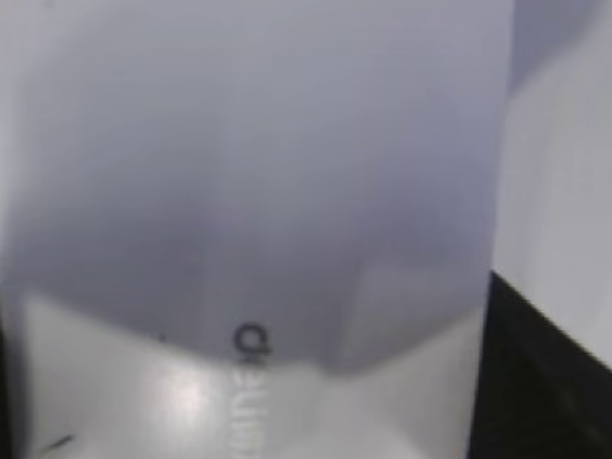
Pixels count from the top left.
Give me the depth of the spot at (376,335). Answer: 10 cm.
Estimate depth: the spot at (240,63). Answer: 9 cm.
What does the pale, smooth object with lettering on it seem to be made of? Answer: Possibly smooth plastic
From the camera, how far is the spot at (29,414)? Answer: 10 cm.
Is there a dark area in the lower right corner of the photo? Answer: Yes, the lower right corner is dark.
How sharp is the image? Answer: Blurry and low in detail
